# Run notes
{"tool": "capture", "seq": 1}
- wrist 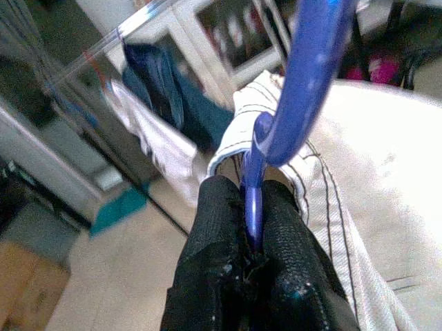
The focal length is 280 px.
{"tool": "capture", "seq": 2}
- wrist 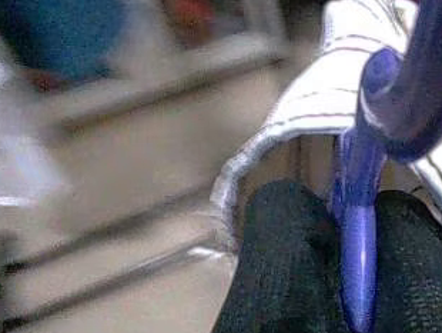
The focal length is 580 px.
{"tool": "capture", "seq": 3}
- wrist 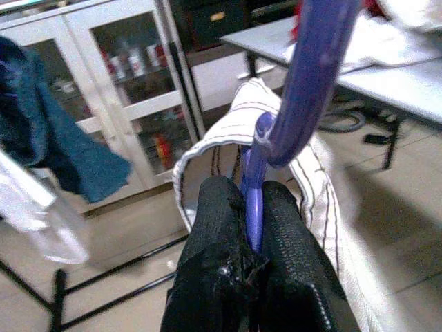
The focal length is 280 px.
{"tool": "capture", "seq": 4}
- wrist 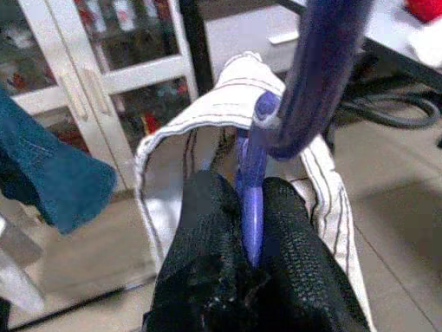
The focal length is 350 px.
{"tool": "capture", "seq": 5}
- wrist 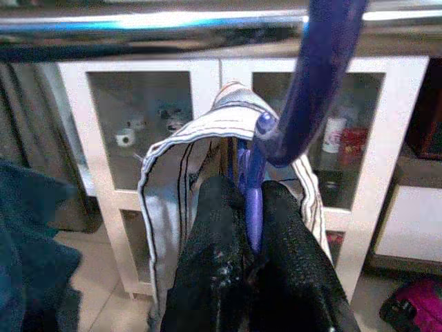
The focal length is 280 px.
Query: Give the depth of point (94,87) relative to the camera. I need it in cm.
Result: around 68.1cm
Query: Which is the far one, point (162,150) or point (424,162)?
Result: point (424,162)
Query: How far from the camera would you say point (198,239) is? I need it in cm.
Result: around 6.4cm
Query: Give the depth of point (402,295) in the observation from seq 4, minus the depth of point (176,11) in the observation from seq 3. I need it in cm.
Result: -21.9cm
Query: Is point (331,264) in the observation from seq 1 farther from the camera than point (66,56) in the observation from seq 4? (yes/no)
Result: no
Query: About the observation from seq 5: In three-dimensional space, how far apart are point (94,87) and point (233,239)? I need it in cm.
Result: around 71.9cm
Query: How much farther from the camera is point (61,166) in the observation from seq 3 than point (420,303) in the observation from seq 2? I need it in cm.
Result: 59.6cm
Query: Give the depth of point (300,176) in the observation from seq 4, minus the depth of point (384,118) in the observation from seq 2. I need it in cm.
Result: 3.9cm
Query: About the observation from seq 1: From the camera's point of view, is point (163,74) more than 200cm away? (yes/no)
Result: no
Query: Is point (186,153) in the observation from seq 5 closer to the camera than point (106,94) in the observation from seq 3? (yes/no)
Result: yes
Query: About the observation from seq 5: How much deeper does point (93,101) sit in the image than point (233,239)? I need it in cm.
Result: around 61.4cm
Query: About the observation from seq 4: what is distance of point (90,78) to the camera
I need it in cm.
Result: around 95.5cm
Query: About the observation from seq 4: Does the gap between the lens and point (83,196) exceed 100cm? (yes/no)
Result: no
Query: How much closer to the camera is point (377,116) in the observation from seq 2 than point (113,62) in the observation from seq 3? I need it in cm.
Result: 103.7cm
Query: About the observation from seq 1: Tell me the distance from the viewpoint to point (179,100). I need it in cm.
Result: around 79.6cm
